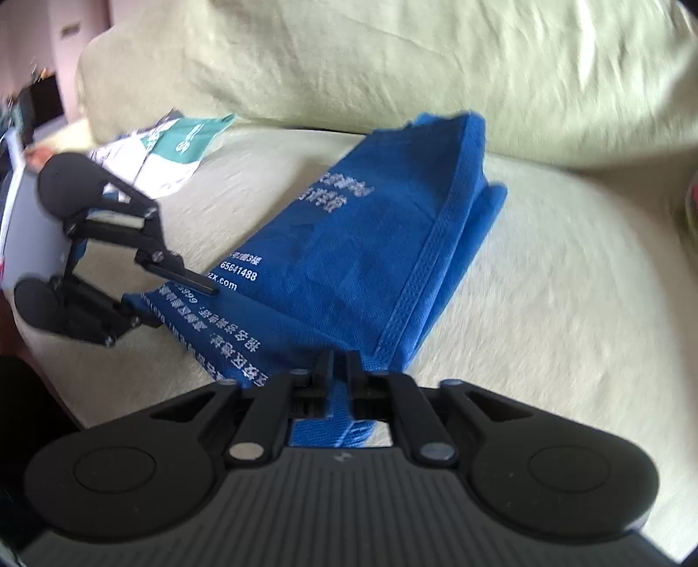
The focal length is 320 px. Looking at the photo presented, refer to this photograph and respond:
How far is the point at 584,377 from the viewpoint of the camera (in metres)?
0.167

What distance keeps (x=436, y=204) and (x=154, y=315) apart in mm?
228

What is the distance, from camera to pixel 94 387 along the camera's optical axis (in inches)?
7.99

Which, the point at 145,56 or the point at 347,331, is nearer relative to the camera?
the point at 347,331

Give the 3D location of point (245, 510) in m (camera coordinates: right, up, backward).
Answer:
(-0.015, -0.036, -0.042)

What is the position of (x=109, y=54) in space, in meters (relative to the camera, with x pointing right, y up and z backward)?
(-0.747, 0.750, -0.653)

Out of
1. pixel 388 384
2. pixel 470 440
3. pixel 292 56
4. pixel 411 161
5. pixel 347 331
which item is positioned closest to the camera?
pixel 470 440

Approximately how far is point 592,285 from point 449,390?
255 millimetres

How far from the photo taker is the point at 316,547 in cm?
3.6

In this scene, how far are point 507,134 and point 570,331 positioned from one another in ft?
1.388

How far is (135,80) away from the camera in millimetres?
681

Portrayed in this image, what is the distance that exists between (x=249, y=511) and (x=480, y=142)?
11.96 inches

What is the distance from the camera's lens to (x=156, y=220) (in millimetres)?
197

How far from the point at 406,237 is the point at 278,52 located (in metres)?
0.578

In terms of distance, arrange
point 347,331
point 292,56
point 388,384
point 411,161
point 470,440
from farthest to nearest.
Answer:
1. point 292,56
2. point 411,161
3. point 347,331
4. point 388,384
5. point 470,440

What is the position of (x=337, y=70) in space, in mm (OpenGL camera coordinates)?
(-4, 404, -516)

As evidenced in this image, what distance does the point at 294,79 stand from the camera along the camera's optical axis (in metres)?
0.568

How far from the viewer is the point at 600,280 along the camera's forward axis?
23.9 centimetres

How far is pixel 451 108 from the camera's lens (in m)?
0.480

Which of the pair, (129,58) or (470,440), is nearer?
(470,440)

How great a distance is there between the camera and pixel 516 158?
48.1 cm

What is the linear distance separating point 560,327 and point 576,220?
8.08 inches

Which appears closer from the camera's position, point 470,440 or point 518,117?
point 470,440
